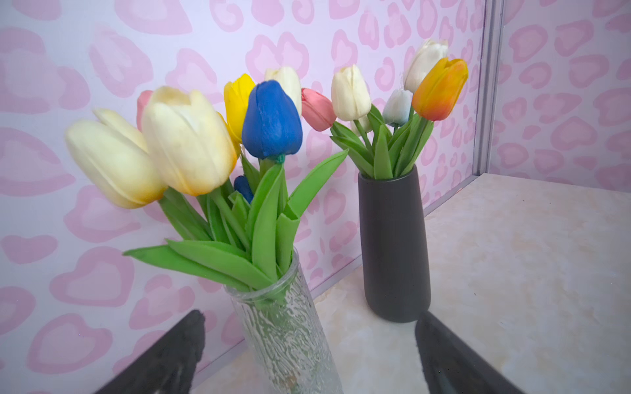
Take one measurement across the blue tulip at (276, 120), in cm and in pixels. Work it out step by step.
Real span ≈ 3.3 cm
Edge pixels: (245, 117), (301, 123)
Span in pixels = sqrt((301 - 245)^2 + (123 - 117)^2) = 56 px
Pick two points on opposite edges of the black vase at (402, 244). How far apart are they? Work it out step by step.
Real span ≈ 8.4 cm
Edge pixels: (361, 248), (426, 242)
Span in pixels = sqrt((426 - 361)^2 + (248 - 242)^2) = 65 px
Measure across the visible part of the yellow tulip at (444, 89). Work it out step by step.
Real span ≈ 3.0 cm
Edge pixels: (424, 79), (458, 96)
Span in pixels = sqrt((458 - 424)^2 + (96 - 79)^2) = 38 px
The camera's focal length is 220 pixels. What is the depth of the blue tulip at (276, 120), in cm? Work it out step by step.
Distance from the camera = focal length * real span / span in pixels = 220 * 3.3 / 56 = 13.0 cm
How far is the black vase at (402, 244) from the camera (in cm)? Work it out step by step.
Distance from the camera = focal length * real span / span in pixels = 220 * 8.4 / 65 = 28.4 cm
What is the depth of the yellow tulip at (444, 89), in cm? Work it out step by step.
Distance from the camera = focal length * real span / span in pixels = 220 * 3.0 / 38 = 17.4 cm
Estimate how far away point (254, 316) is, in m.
0.18
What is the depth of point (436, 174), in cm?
59.5
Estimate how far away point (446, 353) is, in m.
0.07
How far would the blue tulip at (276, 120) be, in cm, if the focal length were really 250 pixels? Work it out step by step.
Distance from the camera = focal length * real span / span in pixels = 250 * 3.3 / 56 = 14.7 cm
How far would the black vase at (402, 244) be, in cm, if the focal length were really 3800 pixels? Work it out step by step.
Distance from the camera = focal length * real span / span in pixels = 3800 * 8.4 / 65 = 491.1 cm
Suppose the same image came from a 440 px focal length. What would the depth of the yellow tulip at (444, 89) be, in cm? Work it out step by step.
Distance from the camera = focal length * real span / span in pixels = 440 * 3.0 / 38 = 34.7 cm
